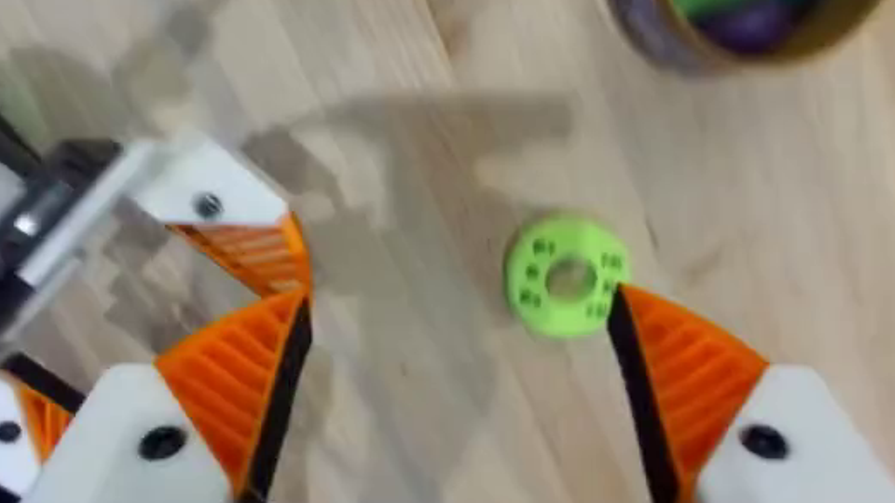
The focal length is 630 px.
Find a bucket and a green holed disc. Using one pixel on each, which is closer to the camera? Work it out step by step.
Bucket: pixel (677, 43), depth ≈ 36.8 cm
Green holed disc: pixel (567, 263), depth ≈ 46.2 cm
Comparison: 36.8 < 46.2
Closer to the camera: bucket
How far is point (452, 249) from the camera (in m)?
0.45
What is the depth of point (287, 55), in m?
0.41
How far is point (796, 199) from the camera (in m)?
0.47
